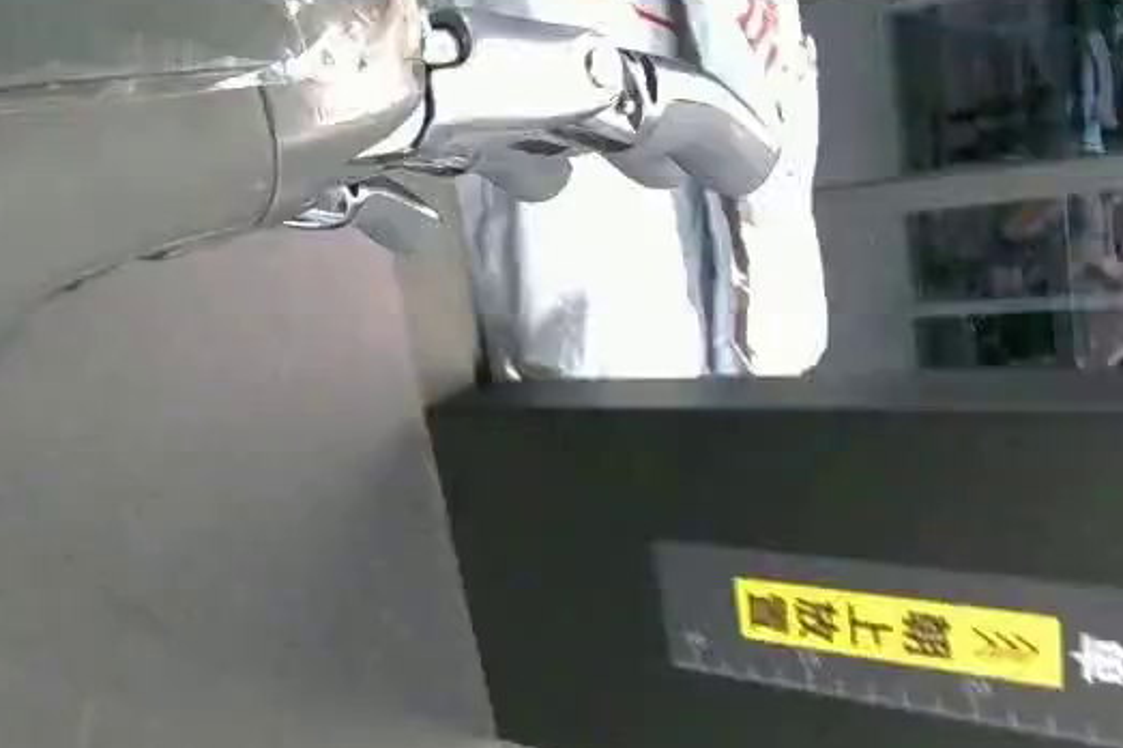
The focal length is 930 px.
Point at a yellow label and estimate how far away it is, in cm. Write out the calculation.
Position in the image: (907, 630)
Edges: (737, 607), (1061, 653)
Size in the image = √((1061 − 737)² + (653 − 607)²) = 327 px
True size ≈ 8.6 cm
Distance from the camera = focal length × true size / size in the image = 930 × 8.6 / 327 = 24.5 cm
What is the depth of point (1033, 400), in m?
0.227
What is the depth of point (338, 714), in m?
0.303
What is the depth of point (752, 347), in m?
0.450
